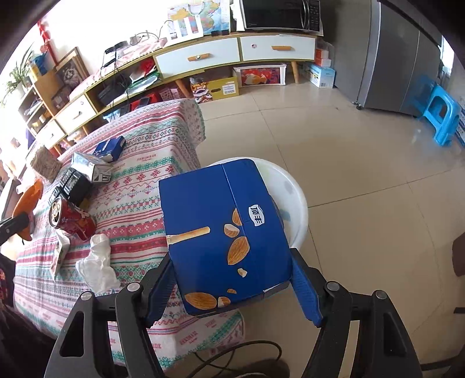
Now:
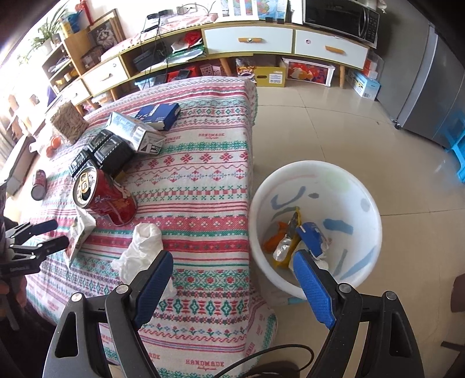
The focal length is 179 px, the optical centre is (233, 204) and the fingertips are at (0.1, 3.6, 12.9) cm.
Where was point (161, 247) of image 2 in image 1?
[108, 251]
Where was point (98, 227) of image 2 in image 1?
[72, 245]
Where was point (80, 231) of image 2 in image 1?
[60, 249]
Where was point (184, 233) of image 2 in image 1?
[125, 238]
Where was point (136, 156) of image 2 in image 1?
[93, 185]
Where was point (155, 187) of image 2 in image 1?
[107, 207]
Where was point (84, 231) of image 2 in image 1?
[62, 249]
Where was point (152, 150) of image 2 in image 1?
[104, 179]
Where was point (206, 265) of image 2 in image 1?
[140, 260]
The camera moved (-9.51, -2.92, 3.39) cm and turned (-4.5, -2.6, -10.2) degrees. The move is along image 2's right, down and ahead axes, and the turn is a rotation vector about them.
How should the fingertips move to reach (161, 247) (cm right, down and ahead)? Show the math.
Match in image 1: (108, 251)
Lens distortion: too large to triangulate
Depth ≈ 17.8 cm
Right of the camera ≈ -7.8 cm
Down from the camera ≈ 4.7 cm
Offset = (right, down, depth) - fingertips = (-7.8, 4.7, 17.8) - (0.1, 3.6, 12.9) = (-7.9, 1.1, 4.9) cm
If I closed now, would that point be between the fingertips? no
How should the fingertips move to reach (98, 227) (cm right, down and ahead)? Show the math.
Match in image 1: (72, 245)
Lens distortion: large, but it mostly cancels out here
Without the rotation = (72, 245) rotated by (4.5, 2.6, 10.2) degrees = (84, 202)
Disparity in y = 202 - 227 = -25 px
Pixels from centre = 202 - 204 = -2 px
Depth = (focal length * move down - pixels from centre * move ahead) / disparity = (179 * (-2.92) - (-2) * 3.39) / (-25) = (-522.68 - (-6.78)) / (-25) = -515.9 / (-25) = 20.6 cm
Right of the camera ≈ -19.8 cm
Down from the camera ≈ 3.3 cm
Offset = (right, down, depth) - fingertips = (-19.8, 3.3, 20.6) - (0.1, 3.6, 12.9) = (-19.9, -0.3, 7.7) cm
If I closed now, would that point be between the fingertips? no
